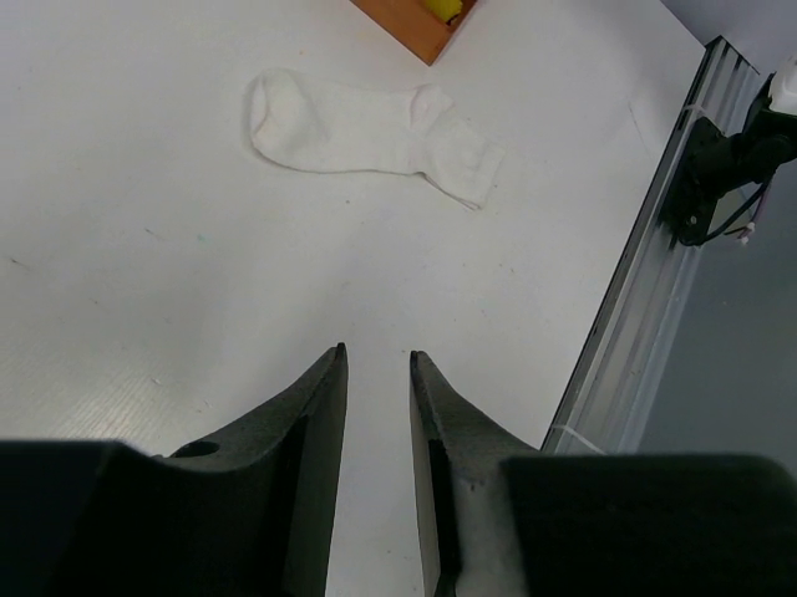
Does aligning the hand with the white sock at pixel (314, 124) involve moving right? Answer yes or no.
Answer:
No.
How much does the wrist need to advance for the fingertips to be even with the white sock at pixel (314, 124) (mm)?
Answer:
314
